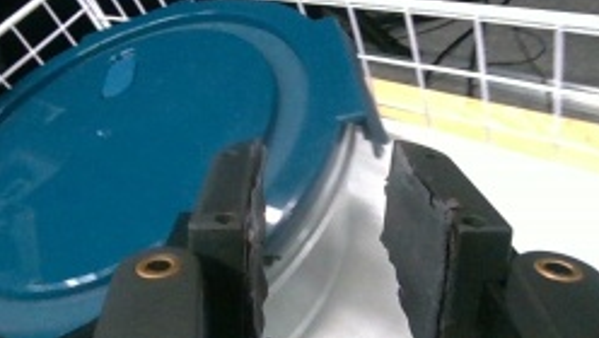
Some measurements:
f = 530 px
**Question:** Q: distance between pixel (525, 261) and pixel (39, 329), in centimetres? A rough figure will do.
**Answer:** 9 centimetres

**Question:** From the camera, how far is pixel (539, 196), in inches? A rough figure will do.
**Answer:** 7 inches

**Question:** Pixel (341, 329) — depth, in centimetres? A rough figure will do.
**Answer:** 17 centimetres

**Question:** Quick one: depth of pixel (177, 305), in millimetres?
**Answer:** 59 millimetres

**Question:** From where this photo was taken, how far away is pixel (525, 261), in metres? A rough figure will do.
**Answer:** 0.07 metres

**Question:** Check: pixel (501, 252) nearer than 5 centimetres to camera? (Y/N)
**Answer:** N

